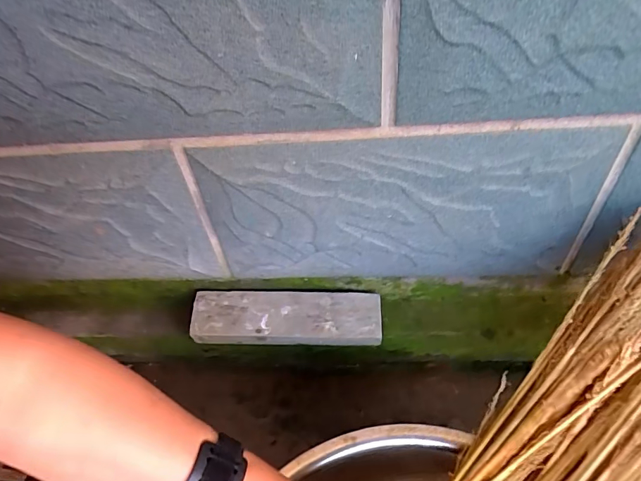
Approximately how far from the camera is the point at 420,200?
419 millimetres

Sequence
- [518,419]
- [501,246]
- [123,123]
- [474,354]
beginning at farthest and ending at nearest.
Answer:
[474,354] > [501,246] > [123,123] > [518,419]

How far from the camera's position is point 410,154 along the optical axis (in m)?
0.384

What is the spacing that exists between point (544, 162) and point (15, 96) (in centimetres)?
47.6

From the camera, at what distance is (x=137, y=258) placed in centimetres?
51.5

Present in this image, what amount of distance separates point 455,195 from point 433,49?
149 mm

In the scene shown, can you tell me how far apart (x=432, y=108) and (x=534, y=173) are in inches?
4.86

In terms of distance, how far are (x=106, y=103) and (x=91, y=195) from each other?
0.399 ft

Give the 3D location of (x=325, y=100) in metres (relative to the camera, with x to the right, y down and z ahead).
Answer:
(0.004, -0.118, 0.348)

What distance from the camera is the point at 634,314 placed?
1.117ft

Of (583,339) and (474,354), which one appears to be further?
(474,354)

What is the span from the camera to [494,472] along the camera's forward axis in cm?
32.2

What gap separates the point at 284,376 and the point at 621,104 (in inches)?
19.46

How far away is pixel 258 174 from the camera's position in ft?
1.342

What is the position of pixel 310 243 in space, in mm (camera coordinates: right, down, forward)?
(-11, 4, 478)

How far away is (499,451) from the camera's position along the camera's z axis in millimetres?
325

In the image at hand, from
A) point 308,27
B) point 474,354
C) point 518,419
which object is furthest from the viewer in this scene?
point 474,354

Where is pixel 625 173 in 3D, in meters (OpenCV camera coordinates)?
(0.289, -0.063, 0.390)

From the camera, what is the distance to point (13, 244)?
1.670ft

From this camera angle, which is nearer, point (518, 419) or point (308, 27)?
point (308, 27)

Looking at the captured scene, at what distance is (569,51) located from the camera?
0.304 metres

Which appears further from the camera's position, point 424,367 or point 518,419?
point 424,367
